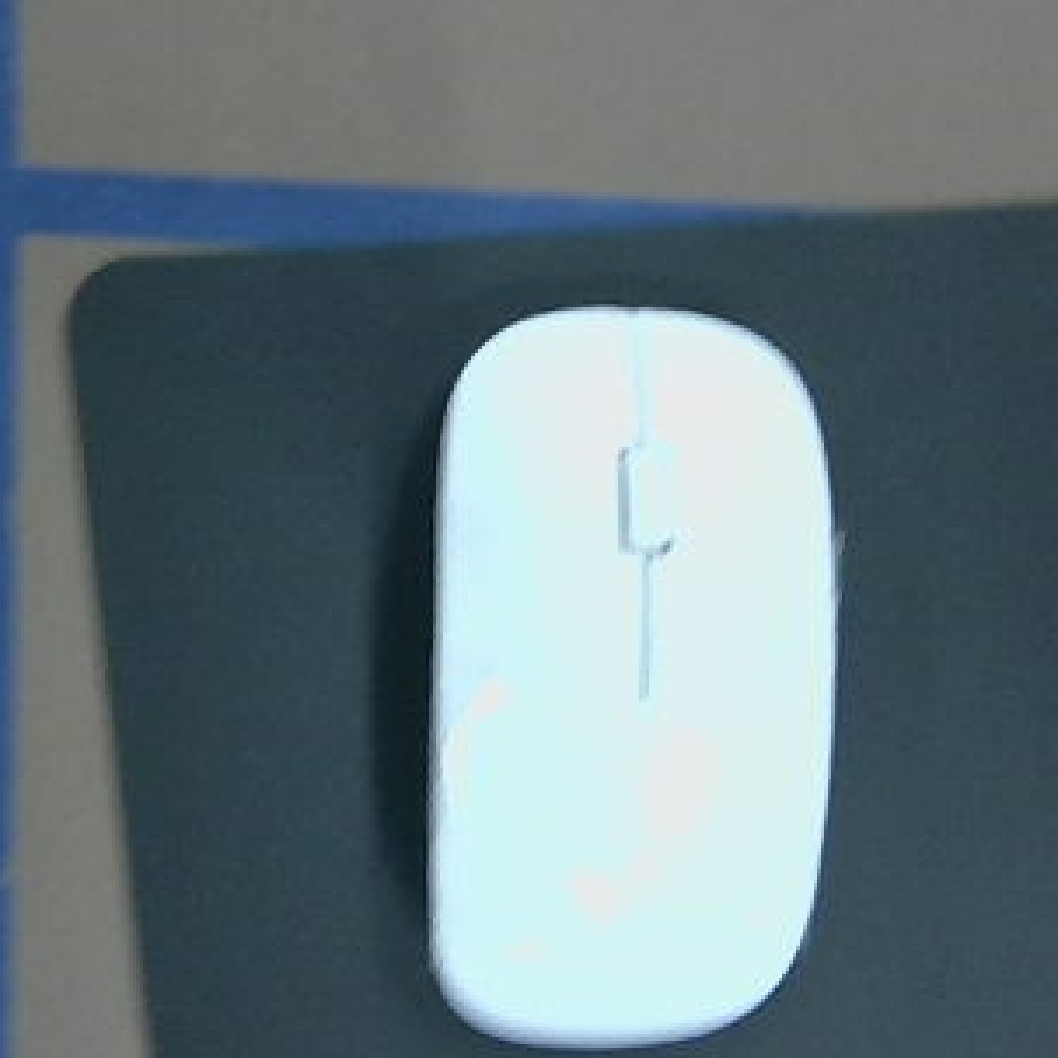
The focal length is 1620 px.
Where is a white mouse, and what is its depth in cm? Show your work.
Location: (633, 490)
Edges: (623, 1044), (643, 307)
Apparent size = sqrt((643 - 623)**2 + (1044 - 307)**2) = 737 px
Physical size ~ 10.9 cm
Distance from the camera = focal length * physical size / apparent size = 1620 * 10.9 / 737 = 24.0 cm
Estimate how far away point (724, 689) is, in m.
0.23
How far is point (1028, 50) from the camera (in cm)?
25.3
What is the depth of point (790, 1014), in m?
0.27
